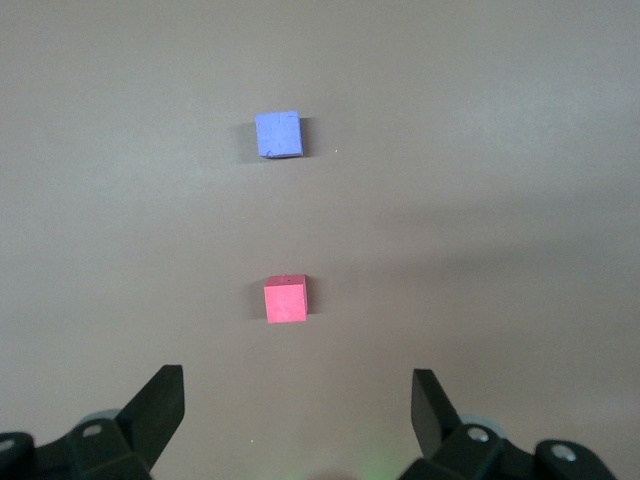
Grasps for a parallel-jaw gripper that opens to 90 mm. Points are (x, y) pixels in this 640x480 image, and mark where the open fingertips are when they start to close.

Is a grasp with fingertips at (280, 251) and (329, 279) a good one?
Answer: No

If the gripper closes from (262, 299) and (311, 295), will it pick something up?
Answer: Yes

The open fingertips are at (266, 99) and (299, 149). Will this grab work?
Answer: No

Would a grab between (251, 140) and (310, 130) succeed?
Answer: Yes

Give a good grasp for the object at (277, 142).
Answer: [[253, 140], [308, 134]]

